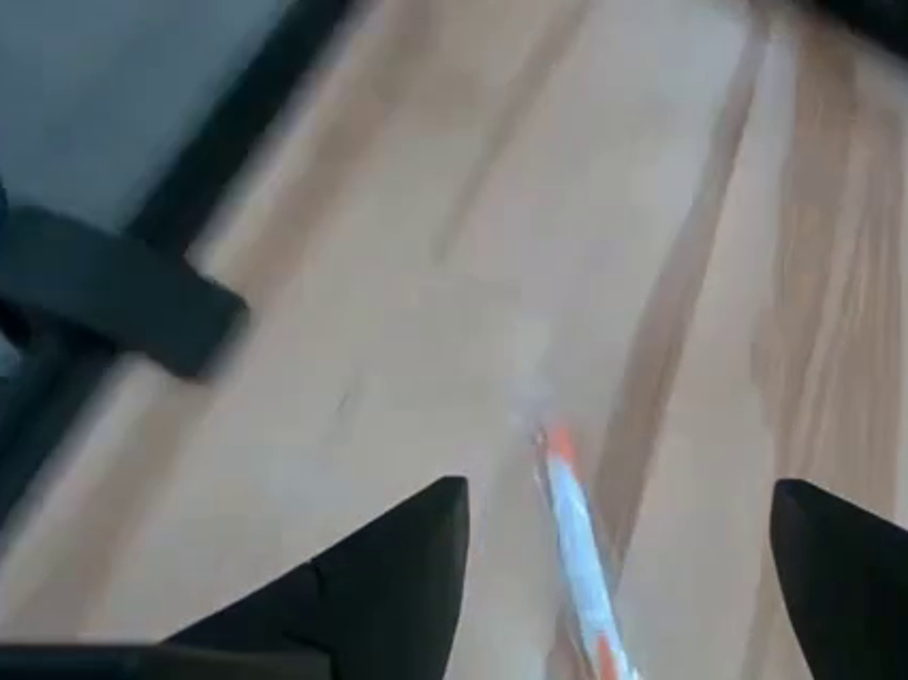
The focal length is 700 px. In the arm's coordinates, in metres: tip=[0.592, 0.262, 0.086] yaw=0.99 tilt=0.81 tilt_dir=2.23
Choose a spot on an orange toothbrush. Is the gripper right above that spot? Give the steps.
Orange toothbrush: pixel (588, 567)
Going straight down, the gripper lands at: (491, 577)
Offset right in the picture ≈ 0.027 m
Offset up in the picture ≈ 0.004 m
Picture right, in the arm's axes = (cos(yaw), sin(yaw)) = (cos(0.99), sin(0.99)) = (0.549, 0.836)
Picture up, in the arm's axes = (-sin(yaw), cos(yaw)) = (-0.836, 0.549)
Move = offset right * picture right + offset up * picture up = 0.027 * (0.549, 0.836) + 0.004 * (-0.836, 0.549) = (0.011, 0.025) m
New position = tip + move = (0.592, 0.262) + (0.011, 0.025) = (0.603, 0.287) m
Length of the move = sqrt(0.011^2 + 0.025^2) = 0.027 m
Lined up (within 0.02 m)? 0.027 >= 0.02, so no
